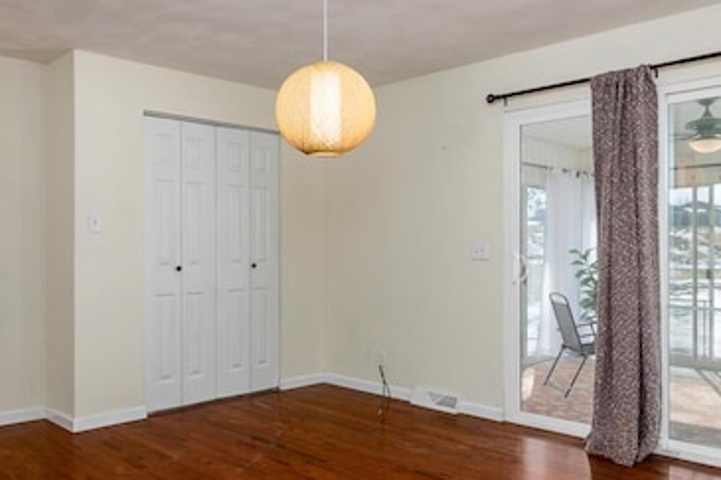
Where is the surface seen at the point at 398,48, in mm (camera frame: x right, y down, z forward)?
(239, -1276, 4328)

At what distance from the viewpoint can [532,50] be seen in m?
4.47

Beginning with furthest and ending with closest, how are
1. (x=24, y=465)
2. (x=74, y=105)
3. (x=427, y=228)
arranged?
(x=427, y=228) > (x=74, y=105) > (x=24, y=465)

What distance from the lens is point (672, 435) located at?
12.8ft

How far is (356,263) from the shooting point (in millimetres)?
5599

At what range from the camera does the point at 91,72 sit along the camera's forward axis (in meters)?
4.25

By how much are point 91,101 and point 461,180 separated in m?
2.69

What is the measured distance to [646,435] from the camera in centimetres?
382

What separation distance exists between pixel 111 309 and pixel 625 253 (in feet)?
10.9

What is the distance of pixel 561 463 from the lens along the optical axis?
12.3 feet

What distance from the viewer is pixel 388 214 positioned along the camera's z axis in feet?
17.6

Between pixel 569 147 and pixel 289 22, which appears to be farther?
pixel 569 147

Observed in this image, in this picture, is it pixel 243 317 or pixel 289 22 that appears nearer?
pixel 289 22

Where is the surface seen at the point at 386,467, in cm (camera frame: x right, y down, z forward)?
(13, 127, 363)

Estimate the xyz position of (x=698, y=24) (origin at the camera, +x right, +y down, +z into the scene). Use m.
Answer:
(1.88, -1.21, 3.79)

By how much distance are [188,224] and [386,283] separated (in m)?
1.68

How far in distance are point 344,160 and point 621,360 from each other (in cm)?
281

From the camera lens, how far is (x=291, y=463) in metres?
3.64

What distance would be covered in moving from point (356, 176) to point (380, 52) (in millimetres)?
1415

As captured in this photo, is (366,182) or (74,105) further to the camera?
(366,182)

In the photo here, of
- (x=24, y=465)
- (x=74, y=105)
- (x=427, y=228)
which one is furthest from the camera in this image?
(x=427, y=228)

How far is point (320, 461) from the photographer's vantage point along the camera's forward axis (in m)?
3.69

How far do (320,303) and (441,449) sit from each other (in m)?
2.17
